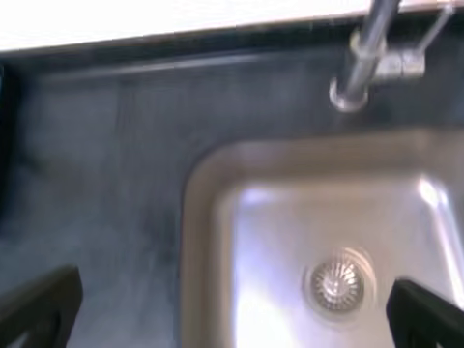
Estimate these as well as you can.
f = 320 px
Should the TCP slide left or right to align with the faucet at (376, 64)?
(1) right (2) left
1
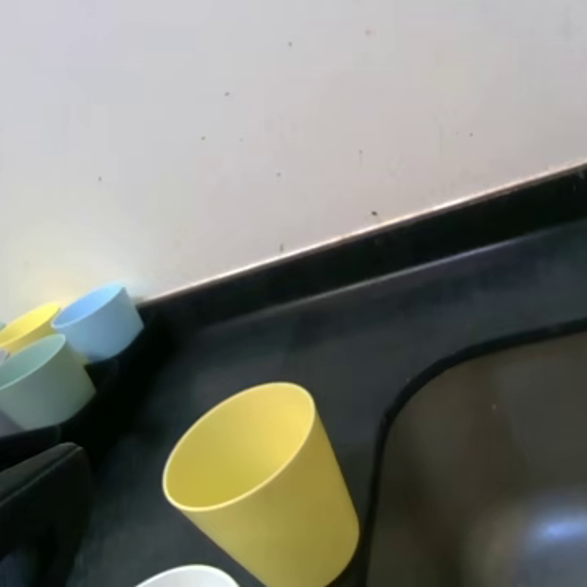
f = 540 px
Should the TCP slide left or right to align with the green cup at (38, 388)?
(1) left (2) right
1
